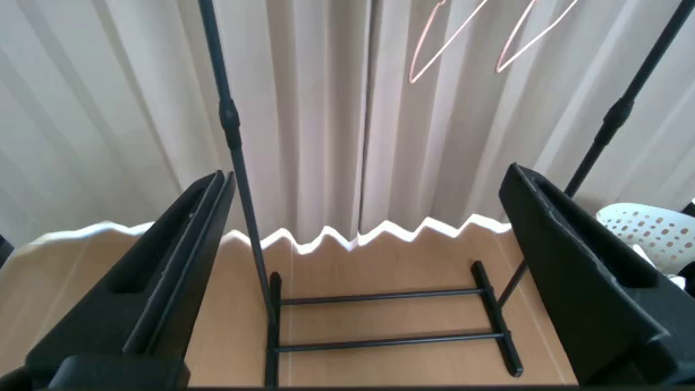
the point at (244, 121) range from camera (inches) ... 41.6
which nearer the point at (590, 62) or the point at (440, 328) ... point at (590, 62)
the point at (562, 376) depth estimate (inches) ... 44.9
lens-to-point at (452, 350) distance (inches) ... 46.7
camera depth of the point at (286, 305) (inches) ... 50.3
the point at (562, 376) to the point at (440, 328) dist (inches) ... 15.1
depth of the point at (468, 286) (inches) ... 53.3
